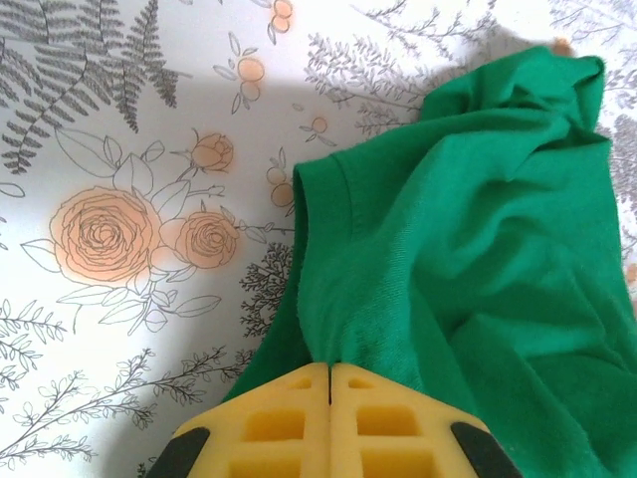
the depth at the green cloth near (448, 259) in m? A rough figure will do. Answer in a sentence.
Relative to the camera, the green cloth near (448, 259) sits at a depth of 0.18 m.
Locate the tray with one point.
I don't see any tray in this image.
